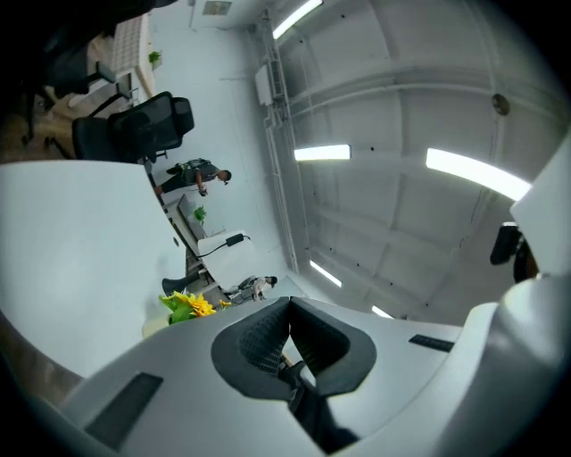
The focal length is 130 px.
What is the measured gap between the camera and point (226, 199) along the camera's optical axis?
3.252 meters

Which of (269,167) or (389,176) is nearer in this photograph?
(389,176)

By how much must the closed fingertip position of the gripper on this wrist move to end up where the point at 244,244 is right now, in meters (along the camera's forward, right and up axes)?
(0.359, -0.163, 0.007)

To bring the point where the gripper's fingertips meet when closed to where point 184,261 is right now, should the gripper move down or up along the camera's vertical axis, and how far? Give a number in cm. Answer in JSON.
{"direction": "down", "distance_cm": 13.6}

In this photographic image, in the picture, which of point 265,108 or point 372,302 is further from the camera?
point 372,302

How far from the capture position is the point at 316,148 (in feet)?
6.637

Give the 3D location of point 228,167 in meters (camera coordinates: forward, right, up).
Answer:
(3.002, -1.440, 1.572)

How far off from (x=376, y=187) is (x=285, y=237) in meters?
2.989

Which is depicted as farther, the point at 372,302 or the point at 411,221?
the point at 372,302

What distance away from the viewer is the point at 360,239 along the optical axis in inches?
128.70

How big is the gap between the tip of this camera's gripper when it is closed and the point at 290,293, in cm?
497.4

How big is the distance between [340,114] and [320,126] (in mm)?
551

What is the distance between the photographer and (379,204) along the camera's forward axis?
2456 millimetres

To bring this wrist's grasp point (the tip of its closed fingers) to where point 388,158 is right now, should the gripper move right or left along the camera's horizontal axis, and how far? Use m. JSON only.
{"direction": "right", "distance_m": 1.739}

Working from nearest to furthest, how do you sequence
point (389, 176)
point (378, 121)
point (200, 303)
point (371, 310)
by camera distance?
1. point (200, 303)
2. point (378, 121)
3. point (389, 176)
4. point (371, 310)

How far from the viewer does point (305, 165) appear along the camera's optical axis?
11.589 feet

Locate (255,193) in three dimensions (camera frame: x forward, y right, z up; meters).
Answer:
(3.618, -0.879, 1.049)

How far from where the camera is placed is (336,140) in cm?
245.8

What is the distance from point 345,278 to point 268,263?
8.963 ft

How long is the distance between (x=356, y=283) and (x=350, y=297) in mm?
574

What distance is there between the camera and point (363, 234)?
10.231ft

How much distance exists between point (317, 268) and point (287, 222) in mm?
1579

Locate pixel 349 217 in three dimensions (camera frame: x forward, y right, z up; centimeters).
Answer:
(324.6, 156.7, 34.9)

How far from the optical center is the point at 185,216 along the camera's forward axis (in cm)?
122.7

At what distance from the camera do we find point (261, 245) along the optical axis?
435.0 cm

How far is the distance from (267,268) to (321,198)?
10.090ft

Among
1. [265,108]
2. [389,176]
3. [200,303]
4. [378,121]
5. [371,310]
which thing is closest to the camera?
[200,303]
